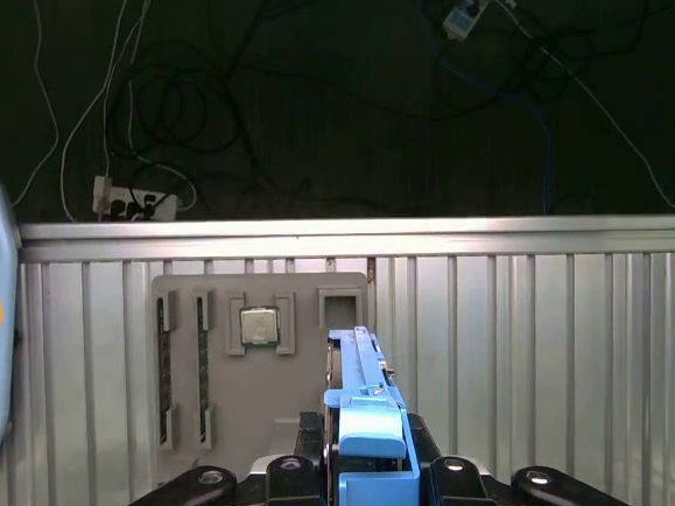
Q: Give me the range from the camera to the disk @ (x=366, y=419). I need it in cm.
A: The camera is 13.0 centimetres from the disk @ (x=366, y=419).
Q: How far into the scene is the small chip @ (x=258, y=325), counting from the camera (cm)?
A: That's 43.2 centimetres.
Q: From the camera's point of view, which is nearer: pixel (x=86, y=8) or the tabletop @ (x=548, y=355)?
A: It looks like the tabletop @ (x=548, y=355) is nearer.
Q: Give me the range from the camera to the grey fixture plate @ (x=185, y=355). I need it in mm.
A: Looks like 439 millimetres.
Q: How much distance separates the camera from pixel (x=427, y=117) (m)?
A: I'd estimate 1.296 metres.
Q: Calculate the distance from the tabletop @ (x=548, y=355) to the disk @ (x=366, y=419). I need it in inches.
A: Roughly 15.5 inches.
